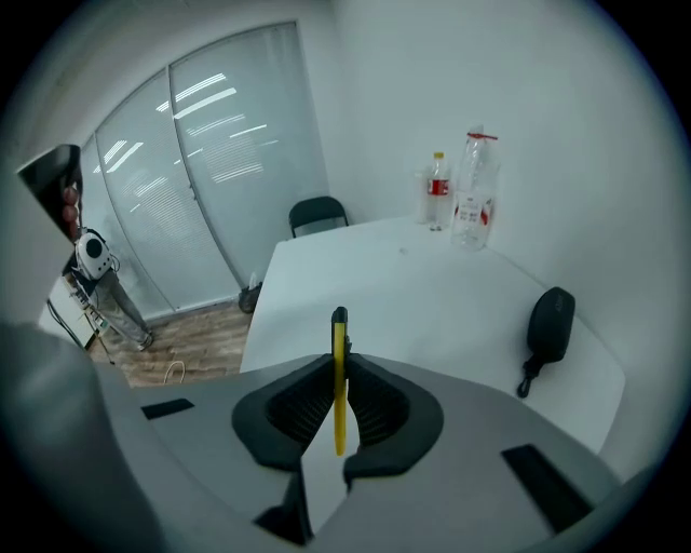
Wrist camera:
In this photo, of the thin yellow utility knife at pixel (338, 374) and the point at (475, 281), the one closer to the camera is the thin yellow utility knife at pixel (338, 374).
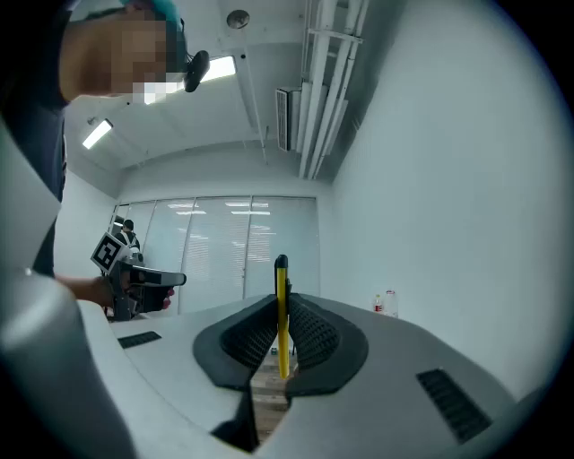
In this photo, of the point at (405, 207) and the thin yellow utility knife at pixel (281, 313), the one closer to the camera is the thin yellow utility knife at pixel (281, 313).
